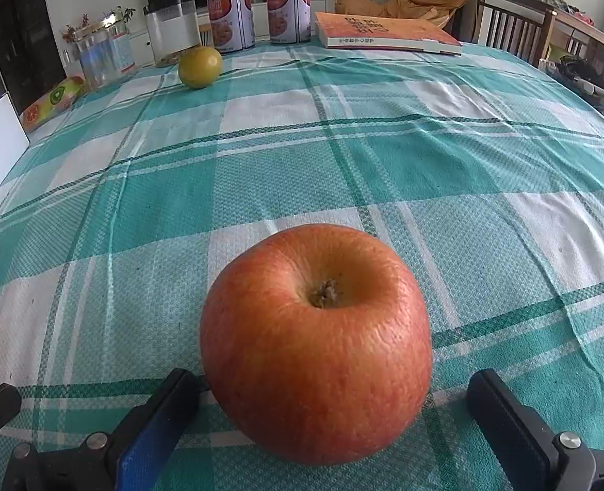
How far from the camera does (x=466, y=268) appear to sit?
133 mm

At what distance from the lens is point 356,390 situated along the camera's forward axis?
6.4 centimetres

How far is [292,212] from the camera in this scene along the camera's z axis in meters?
0.163

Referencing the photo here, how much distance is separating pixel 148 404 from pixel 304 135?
0.624ft

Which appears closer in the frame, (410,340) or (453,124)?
(410,340)

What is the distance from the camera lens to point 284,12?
0.374 m

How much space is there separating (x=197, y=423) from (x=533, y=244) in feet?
0.598

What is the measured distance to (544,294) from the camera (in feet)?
0.386

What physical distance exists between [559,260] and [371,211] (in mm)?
110

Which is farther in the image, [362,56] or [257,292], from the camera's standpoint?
[362,56]

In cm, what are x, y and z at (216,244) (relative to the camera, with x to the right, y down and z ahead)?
(-4.2, -0.1, 15.2)

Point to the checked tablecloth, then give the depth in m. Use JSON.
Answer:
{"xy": [377, 174], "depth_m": 0.181}

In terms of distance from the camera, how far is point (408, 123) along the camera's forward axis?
0.222 metres

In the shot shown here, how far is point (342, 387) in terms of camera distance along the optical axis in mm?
64

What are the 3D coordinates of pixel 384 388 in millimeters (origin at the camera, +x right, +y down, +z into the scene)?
(18, 32, 65)

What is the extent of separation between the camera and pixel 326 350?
6.7 cm

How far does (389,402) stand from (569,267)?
0.142 m

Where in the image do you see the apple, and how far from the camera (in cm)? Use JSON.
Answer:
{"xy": [315, 344], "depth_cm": 6.8}

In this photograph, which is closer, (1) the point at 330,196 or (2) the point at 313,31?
(1) the point at 330,196
